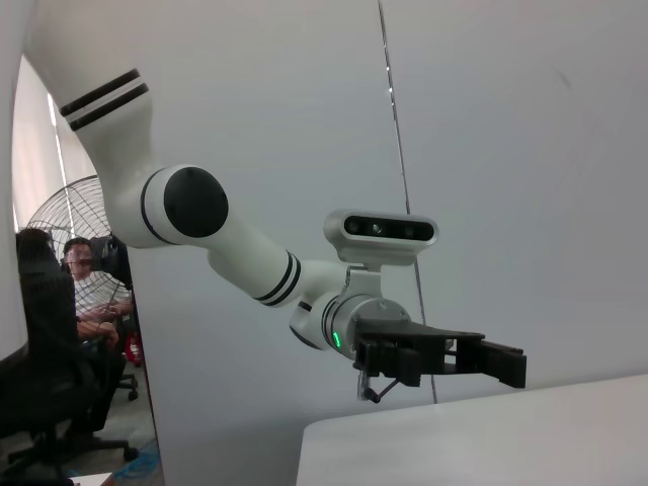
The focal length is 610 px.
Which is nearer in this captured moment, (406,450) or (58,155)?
(406,450)

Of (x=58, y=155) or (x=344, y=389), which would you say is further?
(x=58, y=155)

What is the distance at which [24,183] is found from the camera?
2519mm

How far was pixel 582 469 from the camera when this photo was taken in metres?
0.66

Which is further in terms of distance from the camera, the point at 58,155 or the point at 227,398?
the point at 58,155

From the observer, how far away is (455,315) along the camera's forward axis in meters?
0.86

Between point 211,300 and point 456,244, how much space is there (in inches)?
13.89

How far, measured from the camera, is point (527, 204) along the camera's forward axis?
0.84 meters

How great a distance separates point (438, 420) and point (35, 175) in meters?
2.23

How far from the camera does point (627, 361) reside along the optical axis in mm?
868

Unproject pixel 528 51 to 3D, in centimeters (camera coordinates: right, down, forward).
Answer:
(26.1, -25.7, 82.0)

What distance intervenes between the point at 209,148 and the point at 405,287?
0.33m

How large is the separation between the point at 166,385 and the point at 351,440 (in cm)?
27.9

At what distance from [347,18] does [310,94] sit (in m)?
0.11

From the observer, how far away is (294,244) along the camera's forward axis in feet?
2.82

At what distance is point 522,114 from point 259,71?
14.13 inches

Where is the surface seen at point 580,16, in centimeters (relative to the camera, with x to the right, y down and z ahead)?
(32.8, -30.0, 81.5)

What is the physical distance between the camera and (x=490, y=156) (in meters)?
0.84

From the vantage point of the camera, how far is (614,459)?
0.67 metres

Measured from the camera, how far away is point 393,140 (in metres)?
0.84

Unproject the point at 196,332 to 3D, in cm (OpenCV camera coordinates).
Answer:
(-19.1, 12.5, 87.3)
